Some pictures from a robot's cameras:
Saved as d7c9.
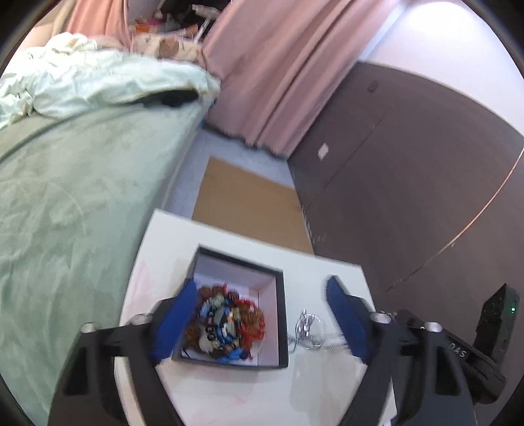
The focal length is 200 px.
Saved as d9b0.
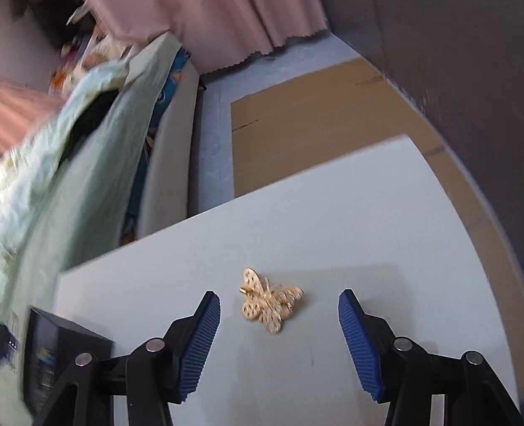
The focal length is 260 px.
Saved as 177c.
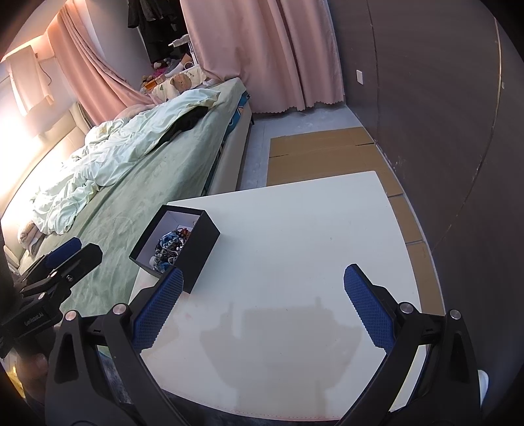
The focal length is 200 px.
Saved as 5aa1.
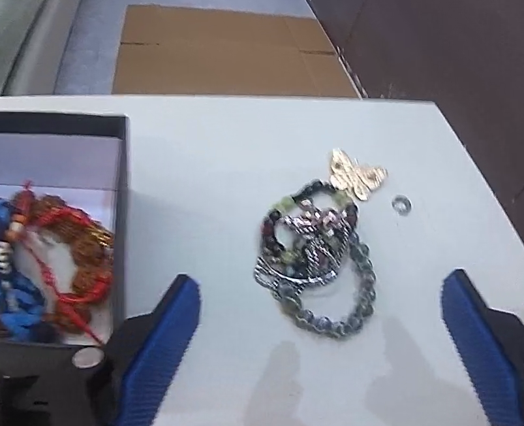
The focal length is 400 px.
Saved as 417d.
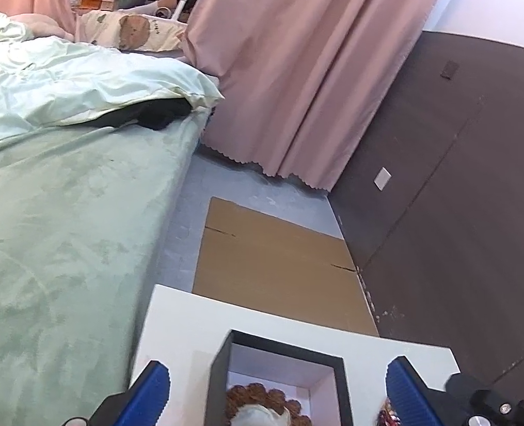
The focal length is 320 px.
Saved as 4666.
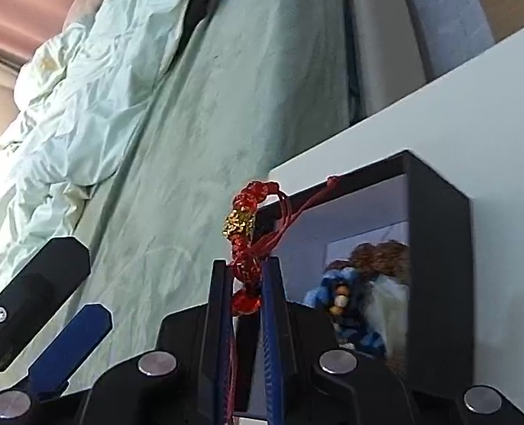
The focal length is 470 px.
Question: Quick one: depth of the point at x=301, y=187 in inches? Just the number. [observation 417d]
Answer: 75.1

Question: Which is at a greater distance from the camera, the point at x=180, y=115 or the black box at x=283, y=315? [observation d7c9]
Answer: point at x=180, y=115

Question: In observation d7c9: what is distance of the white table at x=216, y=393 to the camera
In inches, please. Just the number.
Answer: 6.1

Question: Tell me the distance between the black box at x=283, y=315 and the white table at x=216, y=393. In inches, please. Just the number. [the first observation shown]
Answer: 4.7

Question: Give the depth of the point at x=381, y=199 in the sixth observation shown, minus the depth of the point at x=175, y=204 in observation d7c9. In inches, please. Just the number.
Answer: -25.3

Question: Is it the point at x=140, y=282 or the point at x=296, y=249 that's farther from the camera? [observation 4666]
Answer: point at x=140, y=282

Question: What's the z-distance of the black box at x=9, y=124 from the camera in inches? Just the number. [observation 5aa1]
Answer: 7.0

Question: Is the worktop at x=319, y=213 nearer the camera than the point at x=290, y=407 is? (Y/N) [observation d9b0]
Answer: N

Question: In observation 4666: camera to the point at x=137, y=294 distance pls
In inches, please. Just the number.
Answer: 19.5

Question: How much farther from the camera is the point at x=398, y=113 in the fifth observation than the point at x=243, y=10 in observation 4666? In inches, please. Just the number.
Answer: 33.8

